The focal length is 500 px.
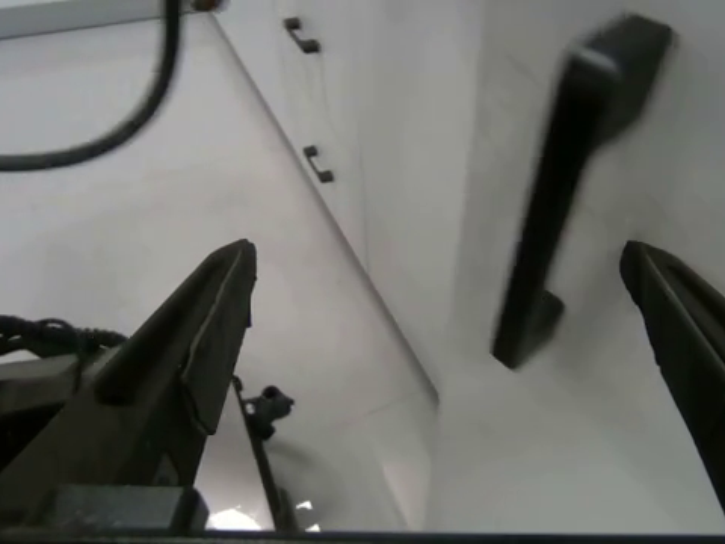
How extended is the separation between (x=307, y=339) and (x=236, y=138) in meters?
0.70

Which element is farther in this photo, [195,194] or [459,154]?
[195,194]

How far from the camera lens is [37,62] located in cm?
170.8

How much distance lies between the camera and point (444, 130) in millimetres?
429

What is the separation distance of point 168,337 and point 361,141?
59.2 cm

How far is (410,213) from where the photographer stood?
56.8 centimetres

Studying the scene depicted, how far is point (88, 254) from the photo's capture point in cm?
110.1

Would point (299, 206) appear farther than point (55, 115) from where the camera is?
No

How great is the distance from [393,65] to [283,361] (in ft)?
1.81

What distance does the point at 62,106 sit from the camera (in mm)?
1512

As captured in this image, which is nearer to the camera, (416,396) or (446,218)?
(446,218)

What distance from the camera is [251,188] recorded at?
1.21 m

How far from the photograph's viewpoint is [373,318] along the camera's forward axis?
919mm

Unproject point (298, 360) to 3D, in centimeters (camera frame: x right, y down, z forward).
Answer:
(-11.1, 15.3, 87.1)

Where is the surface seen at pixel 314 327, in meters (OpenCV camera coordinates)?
(-0.087, 0.101, 0.916)

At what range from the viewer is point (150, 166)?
1.30m

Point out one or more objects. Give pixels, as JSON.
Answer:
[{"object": "door handle", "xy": [549, 194]}]

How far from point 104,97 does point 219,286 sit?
169.2 cm
